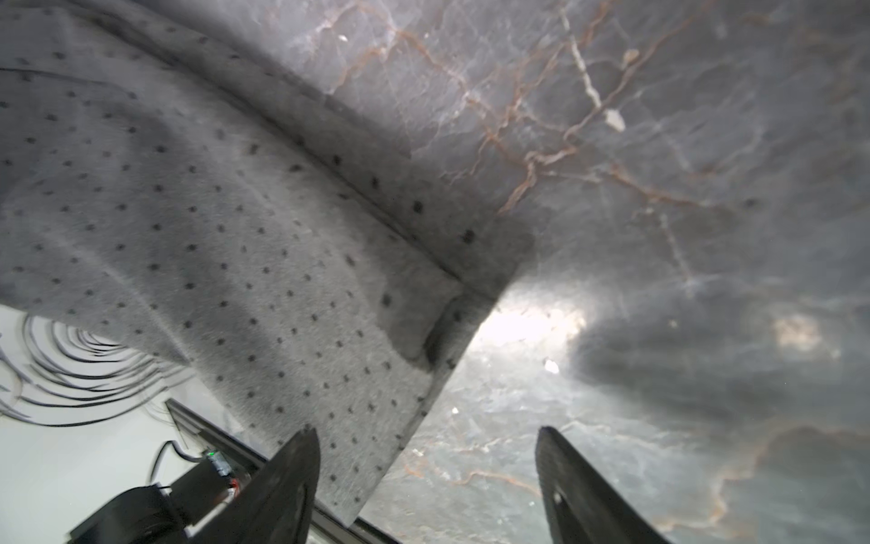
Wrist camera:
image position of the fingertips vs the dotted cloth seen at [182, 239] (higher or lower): lower
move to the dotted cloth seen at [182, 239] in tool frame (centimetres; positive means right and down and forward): [-14, -3, 10]
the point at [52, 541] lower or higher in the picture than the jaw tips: lower
